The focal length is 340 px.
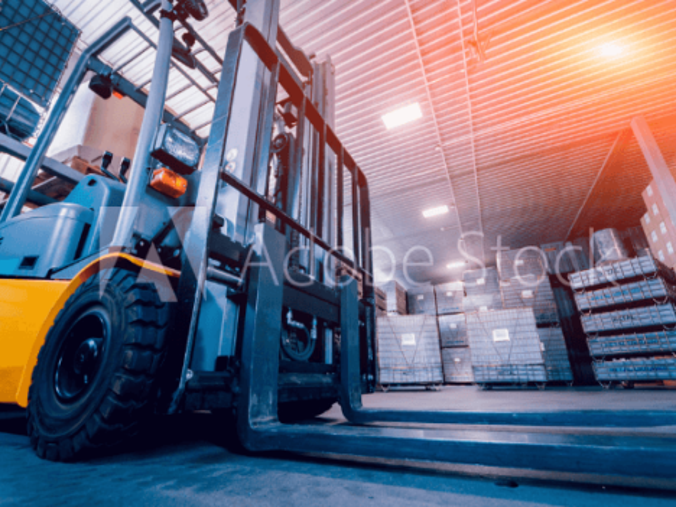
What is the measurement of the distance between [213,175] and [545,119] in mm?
7806

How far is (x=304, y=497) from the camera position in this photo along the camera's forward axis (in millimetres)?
876

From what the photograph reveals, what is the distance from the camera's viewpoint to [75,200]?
8.18 feet

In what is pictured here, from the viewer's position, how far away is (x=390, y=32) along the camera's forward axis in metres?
5.57

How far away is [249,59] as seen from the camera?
258 centimetres

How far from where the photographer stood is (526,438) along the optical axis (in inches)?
32.1

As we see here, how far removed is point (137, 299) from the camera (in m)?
1.35

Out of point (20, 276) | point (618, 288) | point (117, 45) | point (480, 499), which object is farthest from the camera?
point (117, 45)

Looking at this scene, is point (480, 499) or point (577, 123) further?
point (577, 123)

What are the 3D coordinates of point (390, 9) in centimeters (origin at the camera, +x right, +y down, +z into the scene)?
(84, -381, 524)

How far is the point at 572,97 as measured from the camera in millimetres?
6379

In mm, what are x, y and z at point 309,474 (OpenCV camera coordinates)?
(-85, 701, 1078)

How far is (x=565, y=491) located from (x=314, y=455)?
2.83 ft

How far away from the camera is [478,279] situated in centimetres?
986

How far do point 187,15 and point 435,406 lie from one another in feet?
12.6

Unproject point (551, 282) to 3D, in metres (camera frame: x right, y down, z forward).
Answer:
(5.99, 0.81, 9.12)

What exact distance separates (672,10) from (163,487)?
806 centimetres

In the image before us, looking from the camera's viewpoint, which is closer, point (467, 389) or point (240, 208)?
point (240, 208)

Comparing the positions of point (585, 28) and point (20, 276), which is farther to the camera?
point (585, 28)

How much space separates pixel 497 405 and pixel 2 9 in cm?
756

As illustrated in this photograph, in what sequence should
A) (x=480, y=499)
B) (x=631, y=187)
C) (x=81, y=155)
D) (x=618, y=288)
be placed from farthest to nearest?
(x=631, y=187) > (x=618, y=288) > (x=81, y=155) > (x=480, y=499)

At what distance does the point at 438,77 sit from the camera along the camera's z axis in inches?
244

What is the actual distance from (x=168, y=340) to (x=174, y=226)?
0.73 meters
